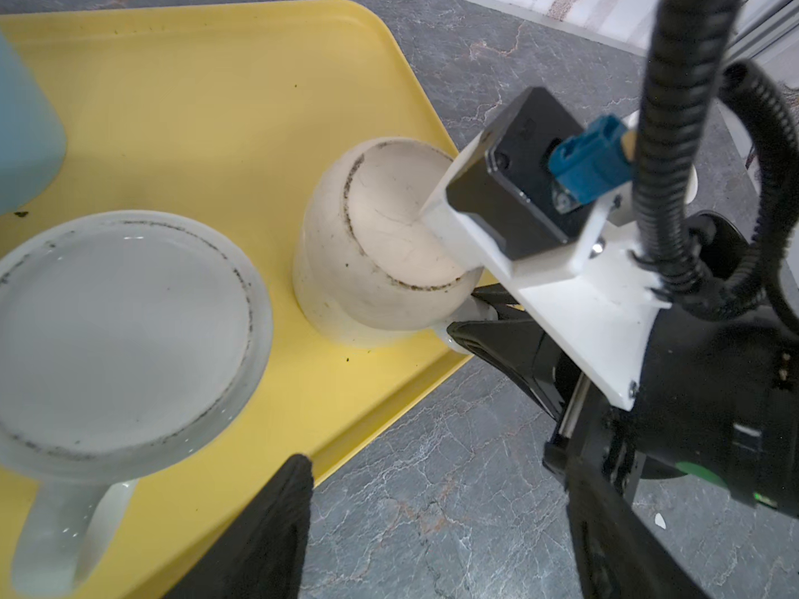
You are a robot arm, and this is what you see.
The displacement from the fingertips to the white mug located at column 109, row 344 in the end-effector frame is 0.101 m left, 0.014 m up and 0.032 m forward.
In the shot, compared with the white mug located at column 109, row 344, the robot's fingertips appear lower.
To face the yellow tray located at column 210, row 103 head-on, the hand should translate 0.141 m left and 0.063 m up.
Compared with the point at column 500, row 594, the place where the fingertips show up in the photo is higher.
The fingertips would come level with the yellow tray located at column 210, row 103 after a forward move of 0.190 m.
